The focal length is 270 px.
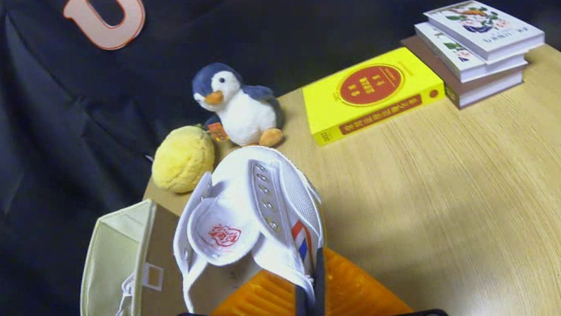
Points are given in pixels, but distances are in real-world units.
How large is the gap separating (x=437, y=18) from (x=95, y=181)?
1257mm

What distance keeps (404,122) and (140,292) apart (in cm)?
49.2

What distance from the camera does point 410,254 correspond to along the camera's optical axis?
29.4cm

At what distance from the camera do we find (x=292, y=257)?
12.1 centimetres

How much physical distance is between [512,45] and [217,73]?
1.799ft

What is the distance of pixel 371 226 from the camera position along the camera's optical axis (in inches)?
13.66

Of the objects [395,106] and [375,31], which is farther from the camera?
[375,31]

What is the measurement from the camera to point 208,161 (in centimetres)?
59.3

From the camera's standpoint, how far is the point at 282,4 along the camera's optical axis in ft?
1.846

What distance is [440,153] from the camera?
358 millimetres

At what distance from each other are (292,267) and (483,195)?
30.8cm

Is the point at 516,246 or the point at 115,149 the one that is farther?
the point at 115,149

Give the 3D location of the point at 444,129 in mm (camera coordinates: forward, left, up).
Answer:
(378, -264, 49)

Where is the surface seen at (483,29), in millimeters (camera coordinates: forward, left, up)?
(338, -371, 269)

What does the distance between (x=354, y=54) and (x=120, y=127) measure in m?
0.903

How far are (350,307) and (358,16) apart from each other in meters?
0.693

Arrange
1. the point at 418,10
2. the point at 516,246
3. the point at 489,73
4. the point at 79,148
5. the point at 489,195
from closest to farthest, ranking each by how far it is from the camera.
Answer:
1. the point at 516,246
2. the point at 489,195
3. the point at 489,73
4. the point at 418,10
5. the point at 79,148

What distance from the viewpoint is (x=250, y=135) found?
55.3 centimetres

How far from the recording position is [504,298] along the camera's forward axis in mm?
182

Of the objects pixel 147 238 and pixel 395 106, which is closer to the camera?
pixel 147 238

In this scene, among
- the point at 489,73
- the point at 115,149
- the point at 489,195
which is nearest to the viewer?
the point at 489,195

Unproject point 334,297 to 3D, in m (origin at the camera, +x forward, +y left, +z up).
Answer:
(0.095, -0.020, -0.066)

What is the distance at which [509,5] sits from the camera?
0.424 m
